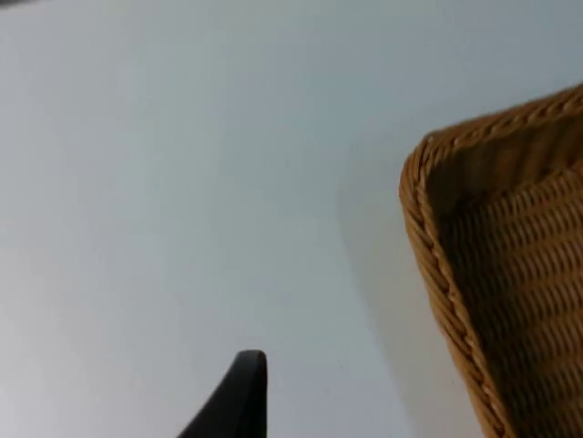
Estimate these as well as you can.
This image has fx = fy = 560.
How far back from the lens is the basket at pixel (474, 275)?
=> Around 35.7 centimetres.
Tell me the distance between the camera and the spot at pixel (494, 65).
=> Around 39.6 centimetres.
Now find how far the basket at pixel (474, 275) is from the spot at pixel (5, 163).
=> Around 31.8 centimetres.
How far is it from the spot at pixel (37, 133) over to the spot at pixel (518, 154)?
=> Around 31.5 centimetres.
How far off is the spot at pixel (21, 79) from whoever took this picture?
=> Around 39.0 centimetres.
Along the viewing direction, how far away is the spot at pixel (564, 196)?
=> Around 36.7 centimetres.
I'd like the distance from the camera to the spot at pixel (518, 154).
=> Around 34.5 centimetres.
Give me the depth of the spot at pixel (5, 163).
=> Around 38.0 centimetres.
